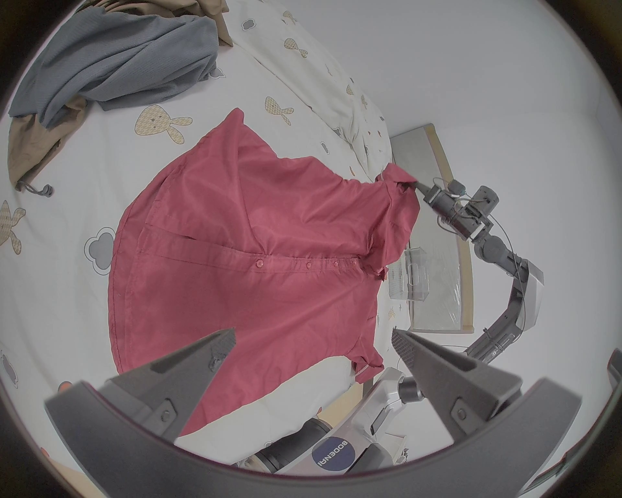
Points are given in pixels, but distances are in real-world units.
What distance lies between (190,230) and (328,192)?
0.253m

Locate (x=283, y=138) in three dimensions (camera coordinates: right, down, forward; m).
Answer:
(-0.061, -0.240, 0.321)

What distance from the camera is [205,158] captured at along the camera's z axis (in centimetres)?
17.7

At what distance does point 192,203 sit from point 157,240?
0.195ft

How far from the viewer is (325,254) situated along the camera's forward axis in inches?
14.18

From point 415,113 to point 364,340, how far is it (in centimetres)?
146.0

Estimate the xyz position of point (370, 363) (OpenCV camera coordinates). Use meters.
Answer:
(0.164, 0.317, 0.395)

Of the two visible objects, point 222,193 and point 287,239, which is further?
point 287,239

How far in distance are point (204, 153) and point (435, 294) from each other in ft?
3.969

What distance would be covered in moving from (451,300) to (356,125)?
41.12 inches

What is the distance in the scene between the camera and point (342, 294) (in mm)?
373

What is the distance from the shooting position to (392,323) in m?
0.683

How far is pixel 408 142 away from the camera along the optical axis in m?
1.063

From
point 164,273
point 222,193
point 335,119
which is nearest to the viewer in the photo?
point 164,273

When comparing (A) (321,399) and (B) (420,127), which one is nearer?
(A) (321,399)

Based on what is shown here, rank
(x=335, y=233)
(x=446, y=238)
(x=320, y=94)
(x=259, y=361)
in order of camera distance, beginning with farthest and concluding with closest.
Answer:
1. (x=446, y=238)
2. (x=320, y=94)
3. (x=335, y=233)
4. (x=259, y=361)

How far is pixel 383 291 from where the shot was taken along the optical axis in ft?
2.083

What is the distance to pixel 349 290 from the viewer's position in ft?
1.315

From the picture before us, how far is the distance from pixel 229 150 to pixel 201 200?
7.6cm

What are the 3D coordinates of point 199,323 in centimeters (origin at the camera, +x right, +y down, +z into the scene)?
(-13.2, 8.7, 16.6)

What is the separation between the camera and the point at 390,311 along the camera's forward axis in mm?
674

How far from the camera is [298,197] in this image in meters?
0.291

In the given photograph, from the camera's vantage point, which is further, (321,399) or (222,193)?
(321,399)
